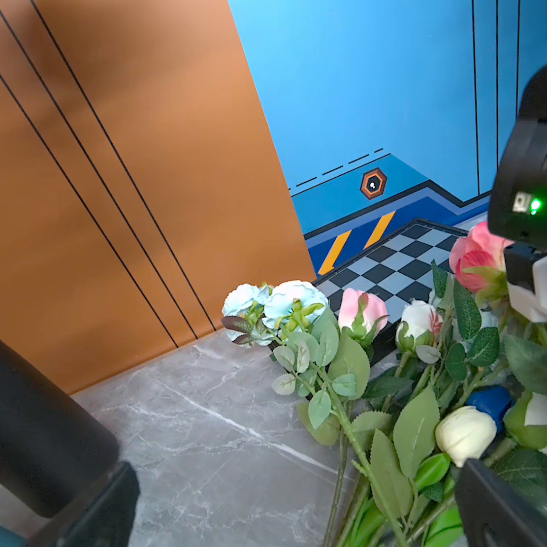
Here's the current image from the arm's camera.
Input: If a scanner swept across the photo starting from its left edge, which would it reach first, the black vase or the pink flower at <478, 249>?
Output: the black vase
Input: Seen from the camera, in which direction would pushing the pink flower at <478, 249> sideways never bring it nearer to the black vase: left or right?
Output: right
